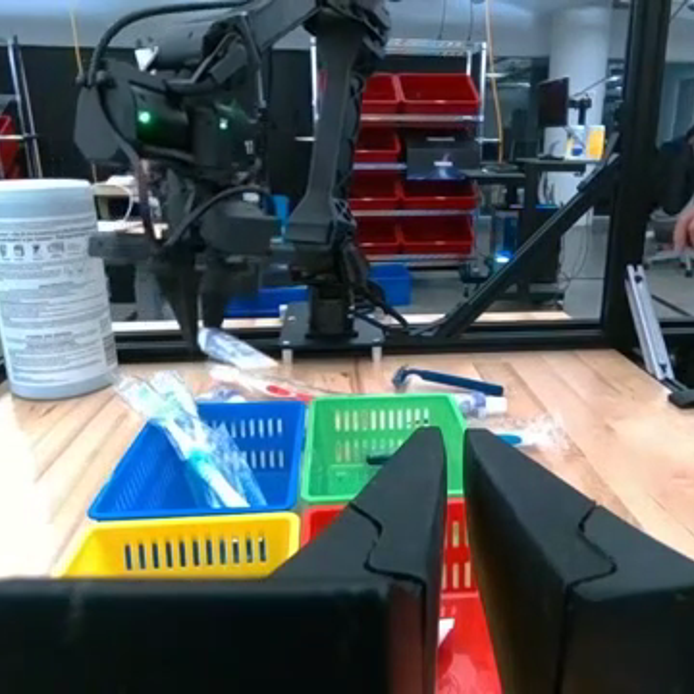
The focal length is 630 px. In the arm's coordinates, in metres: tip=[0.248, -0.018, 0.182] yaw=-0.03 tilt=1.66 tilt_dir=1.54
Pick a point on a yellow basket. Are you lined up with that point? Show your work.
Yellow basket: at (214, 546)
Going straight down, the gripper lands: below the picture
Error right in the picture ≈ -0.107 m
Error up in the picture ≈ 0.194 m
Picture right, in the arm's axes = (cos(yaw), sin(yaw)) = (cos(-0.03), sin(-0.03)) = (1.000, -0.030)
Picture up, in the arm's axes = (-sin(yaw), cos(yaw)) = (0.030, 1.000)
Move = error right × picture right + error up × picture up = -0.107 × (1.000, -0.030) + 0.194 × (0.030, 1.000) = (-0.101, 0.197) m
Target = tip + move = (0.248, -0.018) + (-0.101, 0.197) = (0.147, 0.179) m
Distance to move = √((-0.101)² + 0.197²) = 0.221 m
Lined up (within 0.02 m)? 0.221 ≥ 0.02, so no
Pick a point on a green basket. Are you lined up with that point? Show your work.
Green basket: at (361, 425)
Going straight down, the gripper lands: below the picture
Error right in the picture ≈ -0.039 m
Error up in the picture ≈ 0.363 m
Picture right, in the arm's axes = (cos(yaw), sin(yaw)) = (cos(-0.03), sin(-0.03)) = (1.000, -0.030)
Picture up, in the arm's axes = (-sin(yaw), cos(yaw)) = (0.030, 1.000)
Move = error right × picture right + error up × picture up = -0.039 × (1.000, -0.030) + 0.363 × (0.030, 1.000) = (-0.028, 0.364) m
Target = tip + move = (0.248, -0.018) + (-0.028, 0.364) = (0.220, 0.346) m
Distance to move = √((-0.028)² + 0.364²) = 0.365 m
Lined up (within 0.02 m)? 0.365 ≥ 0.02, so no
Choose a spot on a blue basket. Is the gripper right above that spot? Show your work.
Blue basket: at (151, 490)
Going straight down, the gripper lands: below the picture
Error right in the picture ≈ -0.168 m
Error up in the picture ≈ 0.262 m
Picture right, in the arm's axes = (cos(yaw), sin(yaw)) = (cos(-0.03), sin(-0.03)) = (1.000, -0.030)
Picture up, in the arm's axes = (-sin(yaw), cos(yaw)) = (0.030, 1.000)
Move = error right × picture right + error up × picture up = -0.168 × (1.000, -0.030) + 0.262 × (0.030, 1.000) = (-0.160, 0.267) m
Target = tip + move = (0.248, -0.018) + (-0.160, 0.267) = (0.088, 0.249) m
Distance to move = √((-0.160)² + 0.267²) = 0.311 m
Lined up (within 0.02 m)? 0.311 ≥ 0.02, so no
